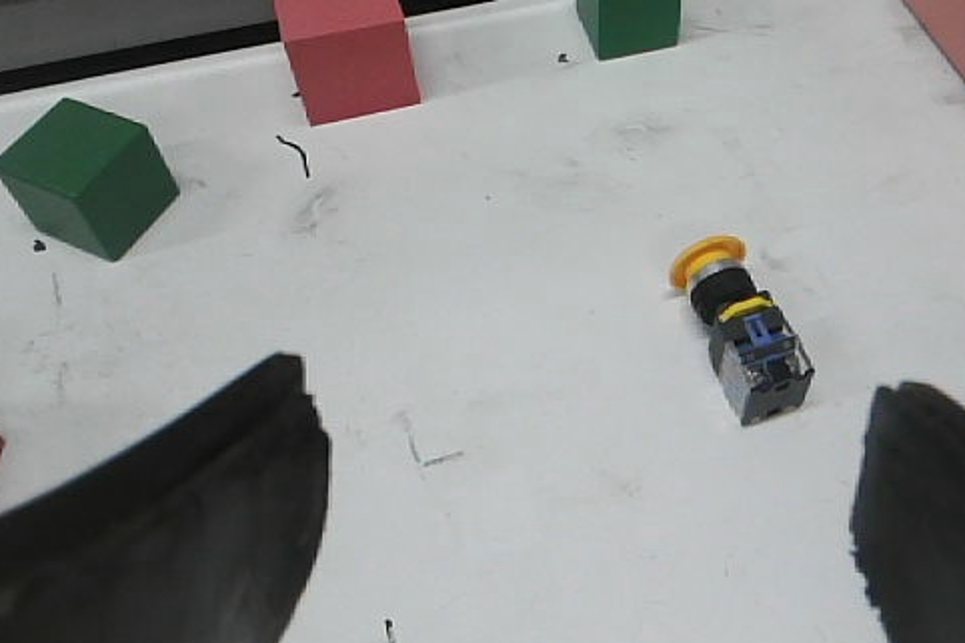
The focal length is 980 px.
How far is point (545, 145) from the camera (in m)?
0.51
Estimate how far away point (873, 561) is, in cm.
10.5
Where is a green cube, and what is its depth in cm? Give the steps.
Position in the image: (87, 175)
Opposite edges: (38, 228), (141, 124)
Size in pixels = √((141 − 38)² + (228 − 124)²) = 146 px
Actual size ≈ 7.0 cm
Depth = focal length × actual size ÷ size in pixels = 980 × 7.0 ÷ 146 = 47.0 cm
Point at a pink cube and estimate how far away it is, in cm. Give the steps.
Position in the image: (341, 17)
Opposite edges: (285, 47), (402, 22)
Size in pixels = √((402 − 285)² + (47 − 22)²) = 120 px
Actual size ≈ 5.6 cm
Depth = focal length × actual size ÷ size in pixels = 980 × 5.6 ÷ 120 = 45.7 cm
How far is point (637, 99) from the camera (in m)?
0.53
